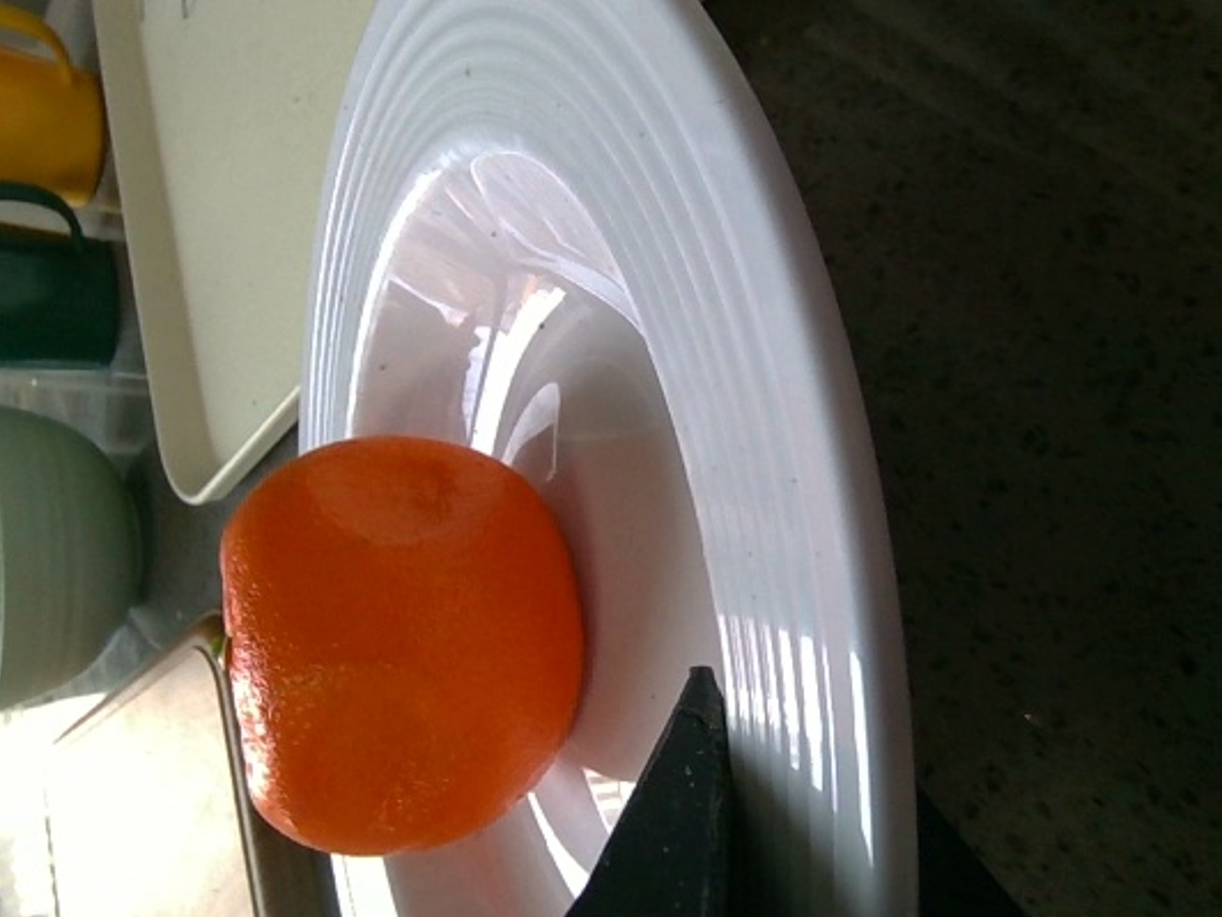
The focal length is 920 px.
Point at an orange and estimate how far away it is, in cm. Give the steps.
Location: (405, 610)
Endpoints: (369, 436), (437, 844)
Size in pixels = sqrt((437 - 369)^2 + (844 - 436)^2) = 414 px
Actual size: about 6.9 cm
Depth = focal length * actual size / size in pixels = 920 * 6.9 / 414 = 15.3 cm
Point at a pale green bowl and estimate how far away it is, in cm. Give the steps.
Location: (47, 522)
Endpoints: (49, 419), (49, 690)
Size in pixels = 690 - 419 = 271 px
Actual size: about 12.4 cm
Depth = focal length * actual size / size in pixels = 920 * 12.4 / 271 = 42.1 cm
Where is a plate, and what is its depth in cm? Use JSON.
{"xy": [568, 276], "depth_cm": 15.1}
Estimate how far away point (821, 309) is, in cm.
6.3
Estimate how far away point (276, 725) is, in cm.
13.8
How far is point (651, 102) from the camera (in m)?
0.080
